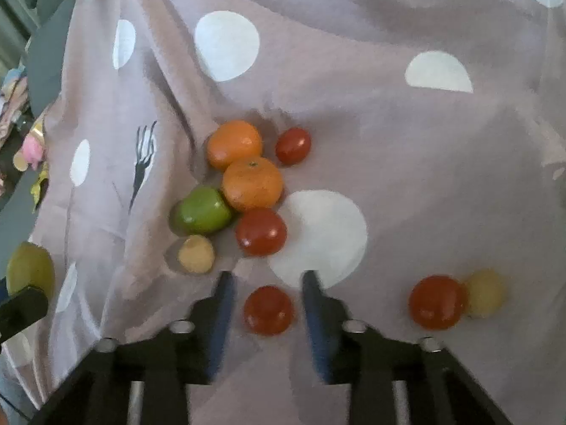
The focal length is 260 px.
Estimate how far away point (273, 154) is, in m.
0.207
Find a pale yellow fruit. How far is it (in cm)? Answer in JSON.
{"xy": [485, 293], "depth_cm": 8.9}
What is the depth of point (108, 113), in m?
0.278
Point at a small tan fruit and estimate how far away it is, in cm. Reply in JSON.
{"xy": [196, 254], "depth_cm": 16.6}
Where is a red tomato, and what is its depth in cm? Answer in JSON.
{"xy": [268, 311], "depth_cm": 12.8}
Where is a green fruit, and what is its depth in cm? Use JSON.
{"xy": [205, 211], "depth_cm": 17.4}
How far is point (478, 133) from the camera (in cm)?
13.4
